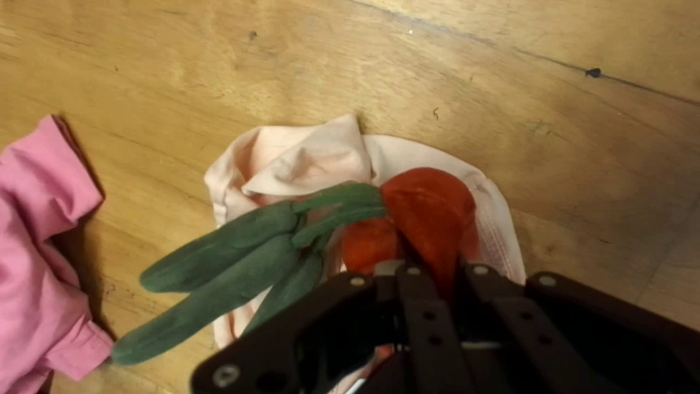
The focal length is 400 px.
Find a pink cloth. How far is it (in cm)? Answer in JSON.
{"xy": [52, 340], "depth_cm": 28.9}
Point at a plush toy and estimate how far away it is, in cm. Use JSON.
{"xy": [258, 253], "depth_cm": 17.8}
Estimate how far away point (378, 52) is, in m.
0.218
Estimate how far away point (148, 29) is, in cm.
25.1
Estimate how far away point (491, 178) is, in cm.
21.8
